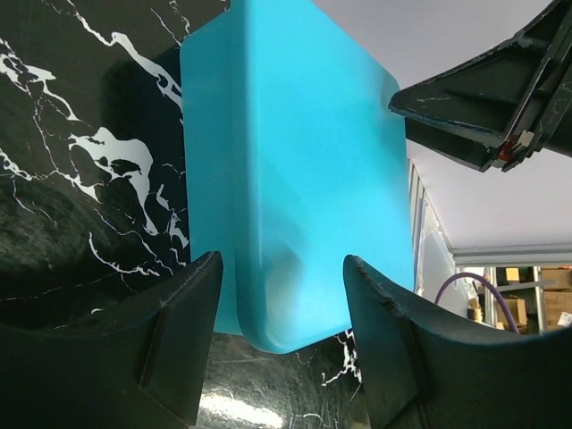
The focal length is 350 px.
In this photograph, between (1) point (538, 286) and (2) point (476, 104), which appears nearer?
(2) point (476, 104)

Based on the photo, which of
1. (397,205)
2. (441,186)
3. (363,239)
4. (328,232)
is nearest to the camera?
(328,232)

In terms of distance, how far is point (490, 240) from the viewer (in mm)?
685

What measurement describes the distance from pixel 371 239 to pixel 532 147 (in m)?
0.117

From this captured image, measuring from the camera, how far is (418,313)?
0.085 m

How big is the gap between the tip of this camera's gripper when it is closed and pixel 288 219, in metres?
0.022

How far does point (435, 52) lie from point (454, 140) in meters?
0.167

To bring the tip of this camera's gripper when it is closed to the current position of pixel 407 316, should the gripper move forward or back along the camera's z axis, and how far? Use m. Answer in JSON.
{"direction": "back", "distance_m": 0.066}

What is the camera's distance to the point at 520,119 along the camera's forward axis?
224 mm

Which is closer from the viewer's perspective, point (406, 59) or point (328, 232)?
point (328, 232)

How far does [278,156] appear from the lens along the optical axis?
6.24 inches

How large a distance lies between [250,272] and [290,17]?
0.129 m

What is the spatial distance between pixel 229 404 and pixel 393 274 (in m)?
0.136

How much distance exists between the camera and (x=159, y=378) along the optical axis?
3.10 inches

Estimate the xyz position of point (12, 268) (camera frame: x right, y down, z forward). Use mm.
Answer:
(-103, 19, 129)

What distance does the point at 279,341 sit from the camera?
0.147m

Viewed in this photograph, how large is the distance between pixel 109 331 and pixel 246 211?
0.086 m

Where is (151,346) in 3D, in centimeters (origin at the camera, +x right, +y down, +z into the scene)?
(-2.9, 2.8, 7.4)

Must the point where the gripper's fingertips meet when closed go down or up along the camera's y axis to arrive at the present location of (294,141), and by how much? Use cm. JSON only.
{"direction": "up", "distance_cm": 5.6}

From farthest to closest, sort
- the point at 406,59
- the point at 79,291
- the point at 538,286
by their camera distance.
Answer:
1. the point at 538,286
2. the point at 406,59
3. the point at 79,291

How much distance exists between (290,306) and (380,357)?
6.3 cm

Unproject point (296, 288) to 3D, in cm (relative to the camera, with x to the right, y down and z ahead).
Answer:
(0.4, 3.2, 16.0)

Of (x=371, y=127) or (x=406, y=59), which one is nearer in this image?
(x=371, y=127)

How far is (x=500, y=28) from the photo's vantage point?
363 mm

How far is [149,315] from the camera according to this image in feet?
0.258

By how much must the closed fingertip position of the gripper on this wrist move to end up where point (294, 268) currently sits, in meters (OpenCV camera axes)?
(0.005, 0.004, 0.011)

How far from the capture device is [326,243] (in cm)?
18.3
